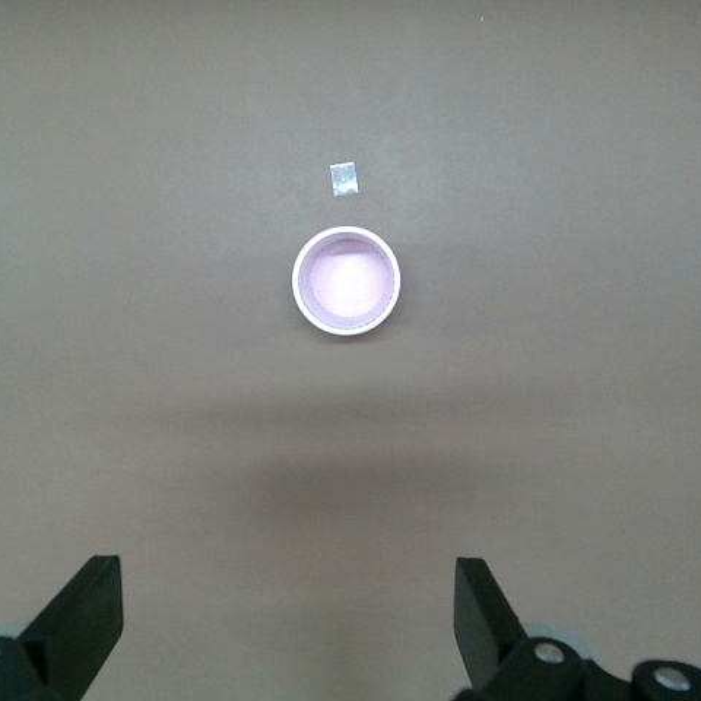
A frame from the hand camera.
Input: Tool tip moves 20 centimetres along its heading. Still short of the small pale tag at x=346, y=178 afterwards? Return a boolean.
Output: true
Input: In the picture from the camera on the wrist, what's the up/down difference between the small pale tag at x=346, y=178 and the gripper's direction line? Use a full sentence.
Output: The TCP, moving up or down in the tool frame to center on the small pale tag at x=346, y=178, needs to go 19.9 centimetres up.
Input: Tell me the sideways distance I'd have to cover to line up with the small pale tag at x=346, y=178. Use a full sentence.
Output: With respect to the gripper tips, the lateral displacement of the small pale tag at x=346, y=178 is 3.0 centimetres to the right.
